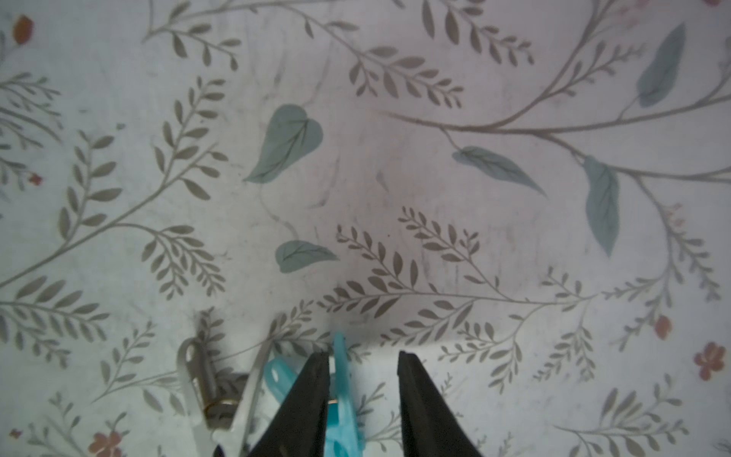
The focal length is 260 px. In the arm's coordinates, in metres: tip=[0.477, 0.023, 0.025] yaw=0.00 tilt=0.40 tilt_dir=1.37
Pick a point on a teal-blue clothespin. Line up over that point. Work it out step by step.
Teal-blue clothespin: at (343, 438)
Spot straight below the gripper: (362, 354)
Gap right in the image ≈ -0.008 m
Gap up in the image ≈ -0.024 m
Image right, in the arm's axes = (cos(yaw), sin(yaw)) = (cos(0.00), sin(0.00)) = (1.000, 0.000)
Image up, in the arm's axes = (-sin(yaw), cos(yaw)) = (0.000, 1.000)
Move = gap right · image right + gap up · image up = -0.008 · (1.000, 0.000) + (-0.024) · (0.000, 1.000) = (-0.008, -0.024) m
New position = tip + move = (0.477, 0.023) + (-0.008, -0.024) = (0.469, -0.001) m
Distance to move = √((-0.008)² + (-0.024)²) = 0.025 m
Lined up already (within 0.02 m)? 0.025 ≥ 0.02, so no
